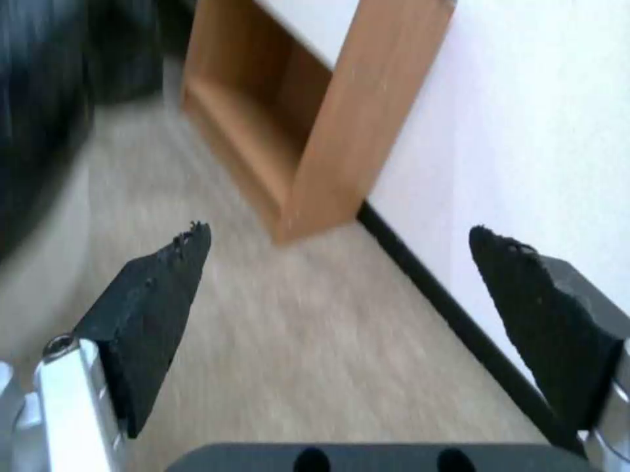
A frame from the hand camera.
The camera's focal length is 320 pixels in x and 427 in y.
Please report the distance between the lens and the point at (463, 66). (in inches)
27.2 inches.
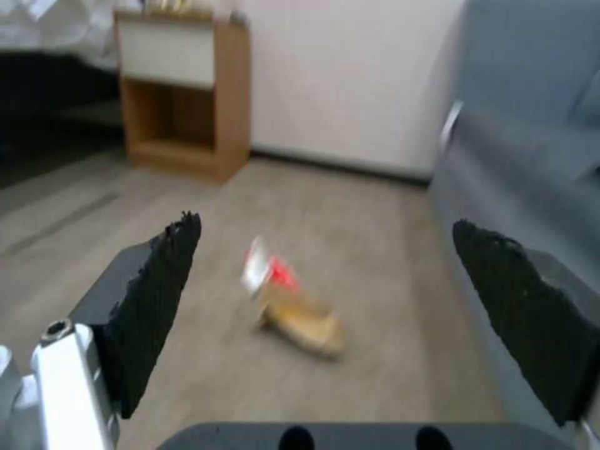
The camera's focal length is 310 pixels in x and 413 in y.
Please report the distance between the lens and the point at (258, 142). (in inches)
56.3 inches.
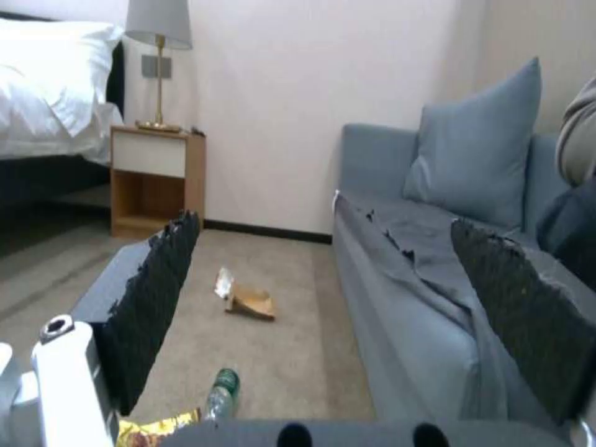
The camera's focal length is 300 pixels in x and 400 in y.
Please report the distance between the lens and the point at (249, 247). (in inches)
67.9 inches.
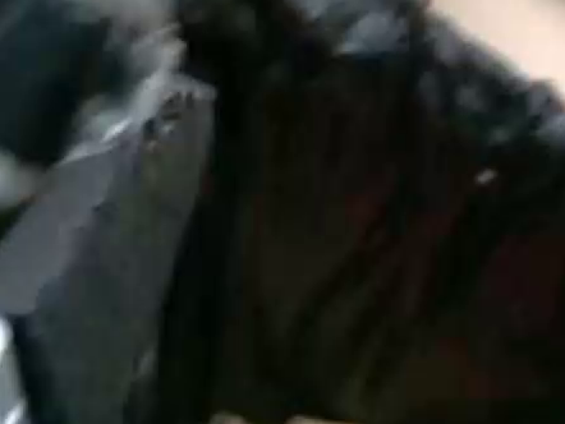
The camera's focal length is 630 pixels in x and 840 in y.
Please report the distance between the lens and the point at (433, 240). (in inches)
10.7 inches.
